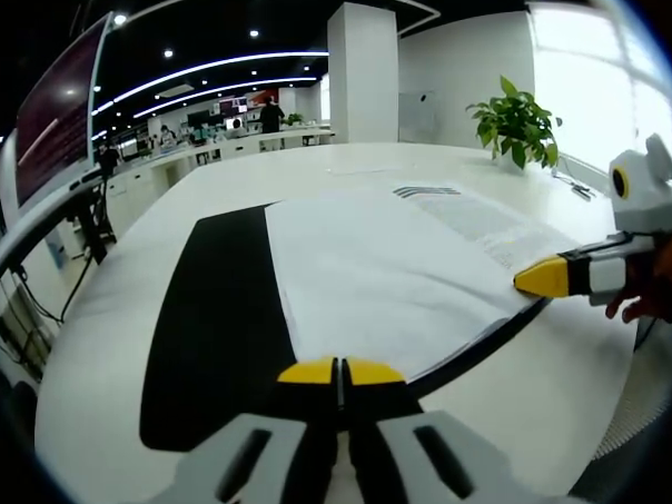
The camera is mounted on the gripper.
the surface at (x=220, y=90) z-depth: 185.9 in
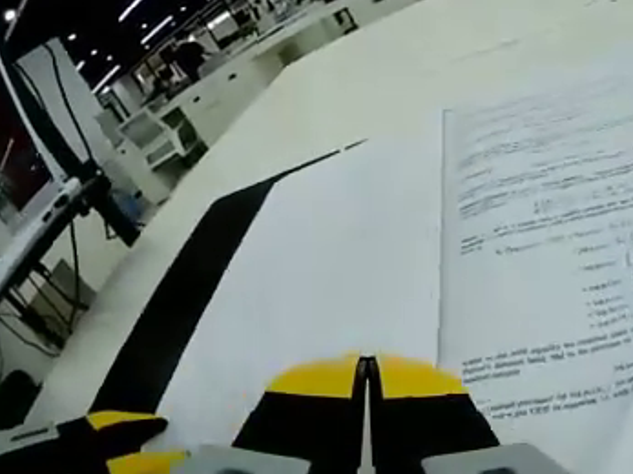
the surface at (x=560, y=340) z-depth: 4.5 in
